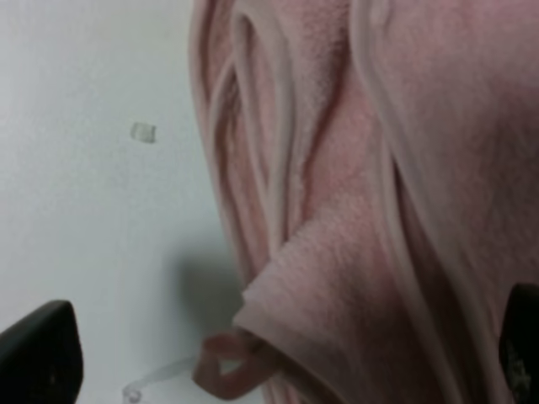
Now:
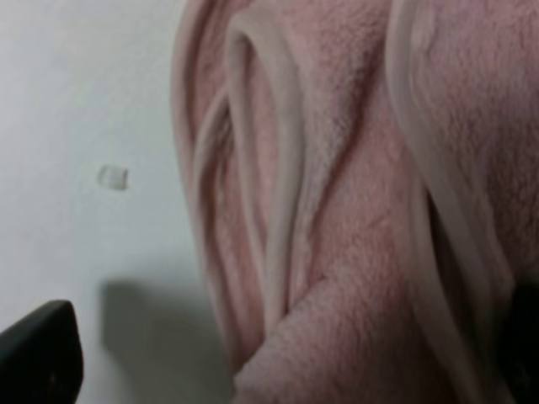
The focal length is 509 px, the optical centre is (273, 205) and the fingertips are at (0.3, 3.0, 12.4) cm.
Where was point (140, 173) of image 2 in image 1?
[166, 130]
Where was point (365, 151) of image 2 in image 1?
[345, 108]
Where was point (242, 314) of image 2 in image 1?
[252, 244]
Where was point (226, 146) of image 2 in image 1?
[234, 105]
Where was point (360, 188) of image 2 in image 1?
[343, 138]
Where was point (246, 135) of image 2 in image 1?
[250, 96]
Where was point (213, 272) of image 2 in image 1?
[227, 208]
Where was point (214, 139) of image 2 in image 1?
[224, 99]
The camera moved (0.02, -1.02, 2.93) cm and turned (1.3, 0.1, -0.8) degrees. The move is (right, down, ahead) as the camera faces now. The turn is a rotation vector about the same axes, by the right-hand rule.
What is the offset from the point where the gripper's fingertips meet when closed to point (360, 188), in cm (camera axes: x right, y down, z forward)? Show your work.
Same point in image 1: (343, 138)
Lens distortion: small
With the camera's turn undone = (343, 138) rotated by (-1.3, -0.1, 0.8) degrees = (343, 151)
Parallax in y = 151 - 188 = -37 px
Pixels from centre = 151 - 205 = -54 px
Depth = (focal length * move down - pixels from centre * move ahead) / parallax = (509 * (-1.02) - (-54) * 2.93) / (-37) = (-519.18 - (-158.22)) / (-37) = -360.96 / (-37) = 9.8 cm
Right of the camera = (x - centre x) * depth / focal length = (360 - 273) * 9.8 / 509 = 1.7 cm
Down from the camera = (y - centre y) * depth / focal length = (188 - 205) * 9.8 / 509 = -0.3 cm
Offset = (right, down, depth) - fingertips = (1.7, -0.3, 9.8) - (0.3, 3.0, 12.4) = (1.4, -3.3, -2.6) cm
Is that point where the fingertips would close? no
